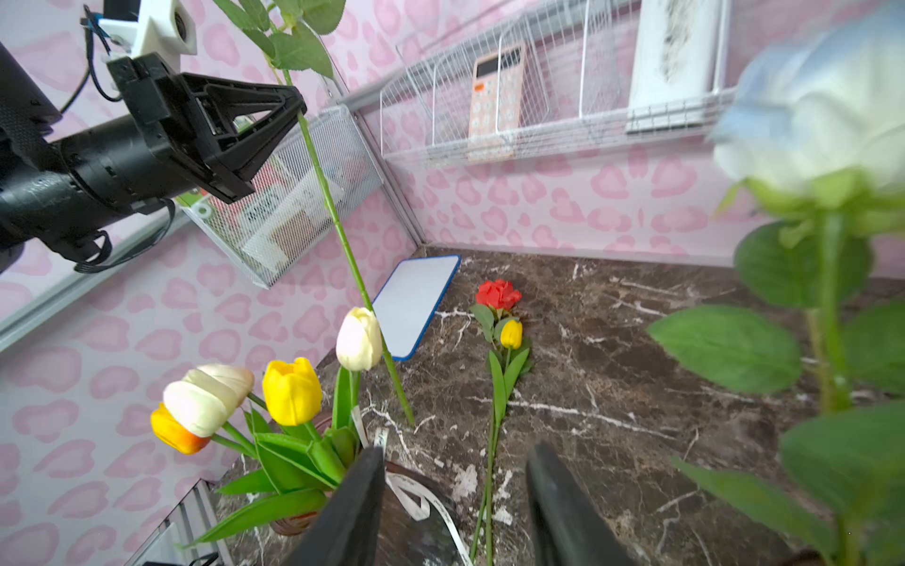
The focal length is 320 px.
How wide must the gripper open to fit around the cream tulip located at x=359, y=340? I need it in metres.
Around 0.034 m.
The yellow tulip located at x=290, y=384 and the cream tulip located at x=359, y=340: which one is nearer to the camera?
The yellow tulip.
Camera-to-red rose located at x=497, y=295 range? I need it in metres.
Around 0.578 m.
